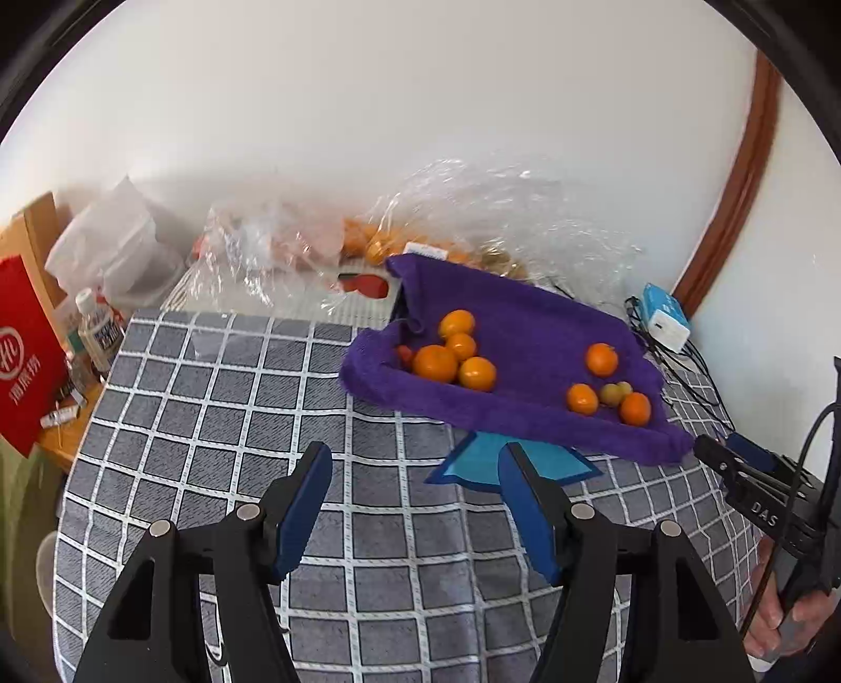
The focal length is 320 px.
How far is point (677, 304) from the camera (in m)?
0.493
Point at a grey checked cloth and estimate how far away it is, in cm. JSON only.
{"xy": [413, 582], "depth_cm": 17.7}
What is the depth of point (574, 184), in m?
0.428
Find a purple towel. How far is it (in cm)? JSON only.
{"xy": [532, 333], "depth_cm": 38.4}
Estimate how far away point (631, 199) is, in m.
0.438
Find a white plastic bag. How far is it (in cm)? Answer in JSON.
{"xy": [150, 269], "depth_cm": 35.8}
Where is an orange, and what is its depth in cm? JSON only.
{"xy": [433, 361], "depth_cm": 27.8}
